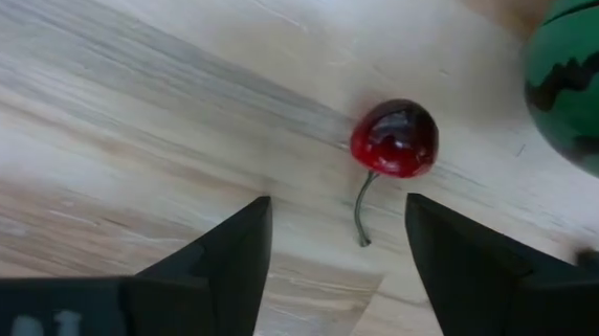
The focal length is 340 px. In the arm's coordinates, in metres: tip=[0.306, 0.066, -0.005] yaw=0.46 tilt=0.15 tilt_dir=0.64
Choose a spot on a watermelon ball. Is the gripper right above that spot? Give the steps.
Watermelon ball: pixel (588, 81)
Spot straight below the gripper: (333, 202)
Gap right in the picture ≈ 0.045 m
Gap up in the picture ≈ 0.045 m
Picture right, in the arm's axes = (cos(yaw), sin(yaw)) = (cos(0.46), sin(0.46)) = (0.896, 0.444)
Picture up, in the arm's axes = (-sin(yaw), cos(yaw)) = (-0.444, 0.896)
Move = gap right · picture right + gap up · picture up = 0.045 · (0.896, 0.444) + 0.045 · (-0.444, 0.896) = (0.020, 0.060) m
Goal = tip + move = (0.306, 0.066) + (0.020, 0.060) = (0.326, 0.126) m
Distance to move = √(0.020² + 0.060²) = 0.063 m
Lined up (within 0.02 m)? 0.063 ≥ 0.02, so no
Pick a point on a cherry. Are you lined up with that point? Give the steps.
Cherry: pixel (394, 139)
Spot straight below the gripper: (333, 202)
Gap right in the picture ≈ 0.013 m
Gap up in the picture ≈ 0.027 m
Picture right, in the arm's axes = (cos(yaw), sin(yaw)) = (cos(0.46), sin(0.46)) = (0.896, 0.444)
Picture up, in the arm's axes = (-sin(yaw), cos(yaw)) = (-0.444, 0.896)
Move = gap right · picture right + gap up · picture up = 0.013 · (0.896, 0.444) + 0.027 · (-0.444, 0.896) = (0.000, 0.030) m
Goal = tip + move = (0.306, 0.066) + (0.000, 0.030) = (0.306, 0.096) m
Distance to move = √(0.000² + 0.030²) = 0.030 m
Lined up (within 0.02 m)? 0.030 ≥ 0.02, so no
